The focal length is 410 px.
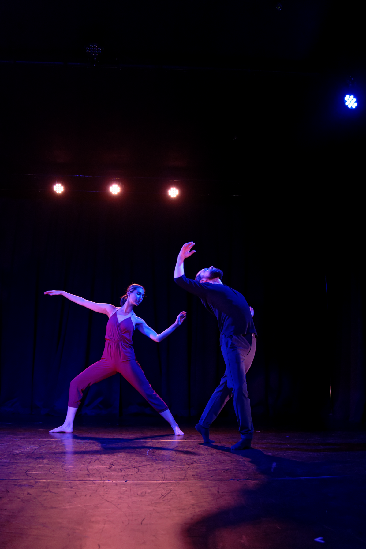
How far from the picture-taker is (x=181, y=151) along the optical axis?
20.2ft

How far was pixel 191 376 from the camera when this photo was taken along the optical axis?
6.79m

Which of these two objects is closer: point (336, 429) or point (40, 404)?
point (336, 429)

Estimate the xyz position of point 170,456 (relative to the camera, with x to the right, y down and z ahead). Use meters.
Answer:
(-0.10, 1.50, 3.31)

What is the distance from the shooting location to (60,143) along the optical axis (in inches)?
236

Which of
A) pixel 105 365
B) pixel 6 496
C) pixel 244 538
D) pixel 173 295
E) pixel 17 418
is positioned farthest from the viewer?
pixel 173 295

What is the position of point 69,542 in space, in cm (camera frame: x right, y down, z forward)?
(-45, 107, 160)

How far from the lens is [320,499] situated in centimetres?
213

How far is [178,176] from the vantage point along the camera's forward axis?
22.6 feet

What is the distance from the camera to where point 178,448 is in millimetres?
3679

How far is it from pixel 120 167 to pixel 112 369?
348 centimetres

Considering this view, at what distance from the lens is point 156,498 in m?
2.19

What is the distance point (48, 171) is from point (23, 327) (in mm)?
2617

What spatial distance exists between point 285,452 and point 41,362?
4641 mm

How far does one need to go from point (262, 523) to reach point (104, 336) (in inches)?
207

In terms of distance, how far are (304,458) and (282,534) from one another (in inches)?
67.5

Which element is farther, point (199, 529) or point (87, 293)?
point (87, 293)

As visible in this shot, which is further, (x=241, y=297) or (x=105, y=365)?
(x=105, y=365)

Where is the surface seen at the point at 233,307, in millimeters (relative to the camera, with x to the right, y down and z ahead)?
(470, 313, 3809)

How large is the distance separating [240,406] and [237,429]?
66.2 inches

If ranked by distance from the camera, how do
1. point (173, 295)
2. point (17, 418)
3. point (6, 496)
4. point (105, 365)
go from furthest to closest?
point (173, 295) > point (17, 418) > point (105, 365) > point (6, 496)

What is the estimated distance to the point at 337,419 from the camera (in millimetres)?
6210

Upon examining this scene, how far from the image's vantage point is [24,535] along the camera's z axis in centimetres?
166
